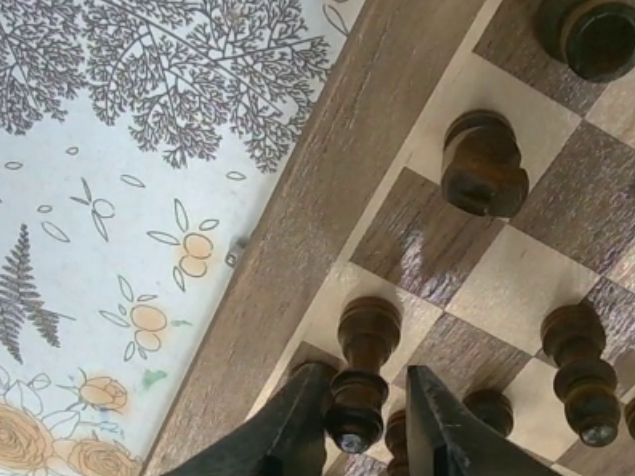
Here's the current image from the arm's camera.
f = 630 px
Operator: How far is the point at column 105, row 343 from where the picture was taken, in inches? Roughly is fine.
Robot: 9
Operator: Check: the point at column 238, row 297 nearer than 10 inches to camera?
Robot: Yes.
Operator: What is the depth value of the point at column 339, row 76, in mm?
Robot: 150
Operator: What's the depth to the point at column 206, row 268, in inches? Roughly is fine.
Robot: 8
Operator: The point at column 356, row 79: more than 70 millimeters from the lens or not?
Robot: Yes.
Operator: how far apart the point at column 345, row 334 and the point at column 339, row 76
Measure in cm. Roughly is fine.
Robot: 7
